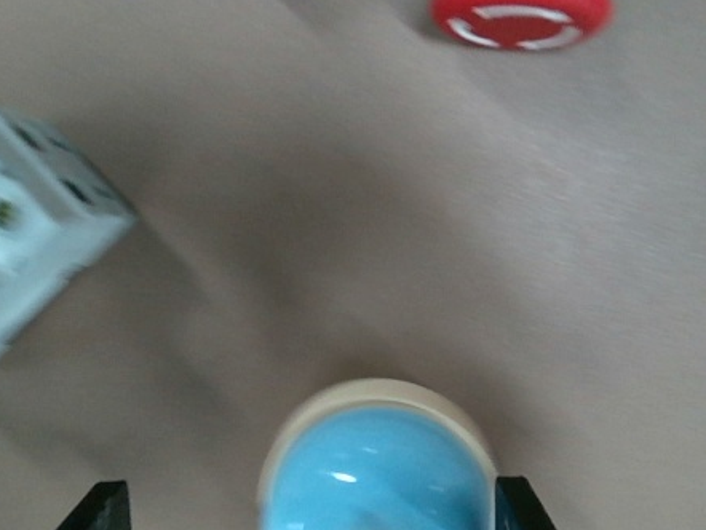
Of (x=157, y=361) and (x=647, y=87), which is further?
(x=157, y=361)

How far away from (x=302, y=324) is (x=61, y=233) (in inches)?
2.56

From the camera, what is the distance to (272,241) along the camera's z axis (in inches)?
6.57

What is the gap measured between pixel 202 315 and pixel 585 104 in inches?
4.53

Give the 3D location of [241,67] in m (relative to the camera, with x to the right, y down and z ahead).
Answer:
(-0.029, -0.051, 0.160)

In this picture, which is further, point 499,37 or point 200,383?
point 200,383

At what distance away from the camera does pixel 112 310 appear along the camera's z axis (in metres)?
0.174

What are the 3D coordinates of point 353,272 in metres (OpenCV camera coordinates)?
(0.000, 0.002, 0.166)

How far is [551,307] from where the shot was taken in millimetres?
162

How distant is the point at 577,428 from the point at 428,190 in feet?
0.249

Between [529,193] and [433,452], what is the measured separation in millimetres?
69

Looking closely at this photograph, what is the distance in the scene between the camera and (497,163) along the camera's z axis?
0.158m

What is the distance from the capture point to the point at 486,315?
6.47 inches

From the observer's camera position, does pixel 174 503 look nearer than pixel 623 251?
No

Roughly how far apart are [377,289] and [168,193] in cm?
6.2

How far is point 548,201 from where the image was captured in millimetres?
158

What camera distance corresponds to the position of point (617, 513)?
0.169m

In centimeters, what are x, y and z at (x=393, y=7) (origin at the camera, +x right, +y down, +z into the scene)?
(1.0, -6.5, 15.4)

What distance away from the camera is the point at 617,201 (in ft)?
0.514

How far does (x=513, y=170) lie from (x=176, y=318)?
0.100 meters

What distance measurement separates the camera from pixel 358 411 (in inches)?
6.05
